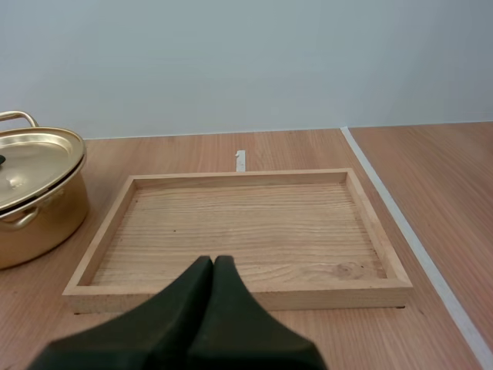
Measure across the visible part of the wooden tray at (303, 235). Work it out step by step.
Actual size ≈ 26.1 cm
Edges: (89, 246), (386, 237)
Apparent size = √((386 - 89)² + (246 - 237)²) = 297 px
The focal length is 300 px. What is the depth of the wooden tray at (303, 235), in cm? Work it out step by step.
Depth = focal length × actual size / apparent size = 300 × 26.1 / 297 = 26.4 cm
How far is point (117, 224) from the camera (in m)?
0.303
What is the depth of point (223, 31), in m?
0.396
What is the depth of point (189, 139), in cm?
47.1
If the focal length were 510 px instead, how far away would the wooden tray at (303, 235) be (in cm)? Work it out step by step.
Depth = focal length × actual size / apparent size = 510 × 26.1 / 297 = 44.8 cm
